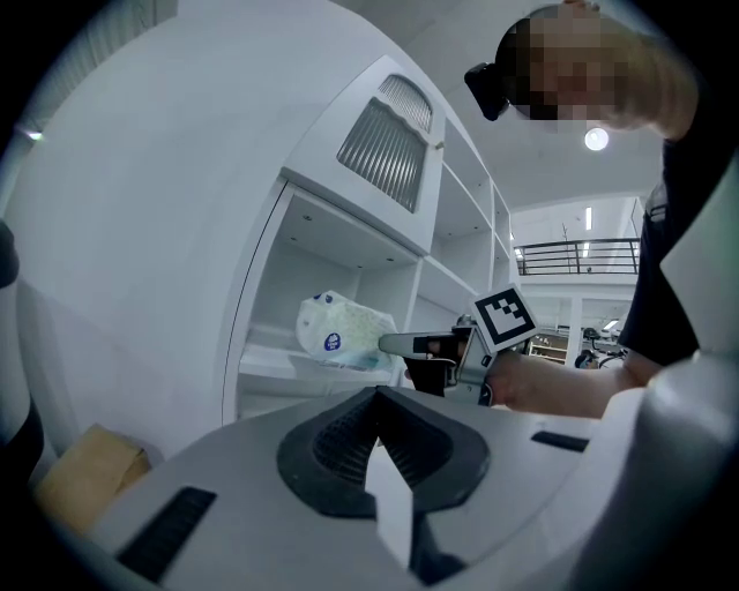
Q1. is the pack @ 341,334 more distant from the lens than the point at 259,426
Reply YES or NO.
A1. YES

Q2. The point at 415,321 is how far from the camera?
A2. 700 millimetres

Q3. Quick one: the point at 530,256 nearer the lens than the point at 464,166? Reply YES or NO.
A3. NO

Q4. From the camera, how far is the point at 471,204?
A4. 527 millimetres

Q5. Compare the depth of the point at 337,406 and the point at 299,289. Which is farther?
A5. The point at 299,289

